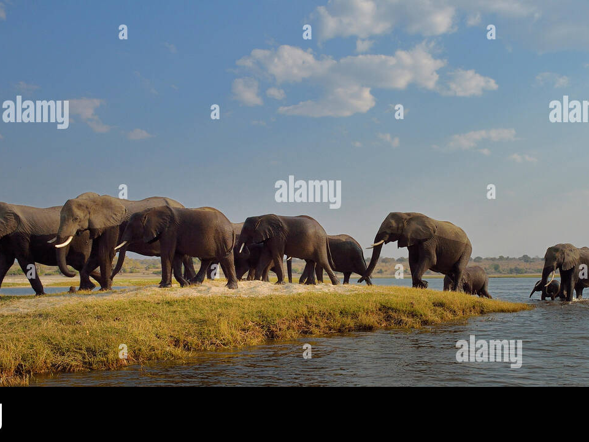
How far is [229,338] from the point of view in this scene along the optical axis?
1320 cm

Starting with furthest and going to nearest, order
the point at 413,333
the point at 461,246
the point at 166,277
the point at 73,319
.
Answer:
1. the point at 461,246
2. the point at 166,277
3. the point at 413,333
4. the point at 73,319

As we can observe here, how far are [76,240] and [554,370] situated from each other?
16.8m

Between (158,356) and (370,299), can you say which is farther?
(370,299)

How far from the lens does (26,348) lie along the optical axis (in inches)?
409

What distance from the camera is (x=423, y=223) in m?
24.0

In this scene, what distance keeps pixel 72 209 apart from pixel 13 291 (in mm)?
33621

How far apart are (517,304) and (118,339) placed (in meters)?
19.1

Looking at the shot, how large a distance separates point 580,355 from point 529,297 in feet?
91.2

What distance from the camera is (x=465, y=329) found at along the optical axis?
1637 centimetres

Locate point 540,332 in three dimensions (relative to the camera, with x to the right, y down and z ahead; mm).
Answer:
(7481, 3390, 16254)

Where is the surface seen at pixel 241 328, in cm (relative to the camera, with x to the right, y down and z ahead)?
(-138, 281, 1415)

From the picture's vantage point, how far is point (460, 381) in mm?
9623

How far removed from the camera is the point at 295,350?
41.7 ft

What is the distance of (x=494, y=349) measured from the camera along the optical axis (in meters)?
12.5

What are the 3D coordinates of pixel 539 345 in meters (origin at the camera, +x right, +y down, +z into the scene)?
(6.30, 3.19, 13.72)

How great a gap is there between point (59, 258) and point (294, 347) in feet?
34.3

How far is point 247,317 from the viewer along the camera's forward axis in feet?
48.4

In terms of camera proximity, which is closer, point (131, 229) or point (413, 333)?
point (413, 333)

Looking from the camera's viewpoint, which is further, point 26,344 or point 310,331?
point 310,331

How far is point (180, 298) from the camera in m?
16.6

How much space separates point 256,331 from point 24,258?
1127 centimetres

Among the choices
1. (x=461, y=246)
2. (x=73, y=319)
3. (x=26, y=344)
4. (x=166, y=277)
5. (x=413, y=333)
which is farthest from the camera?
(x=461, y=246)
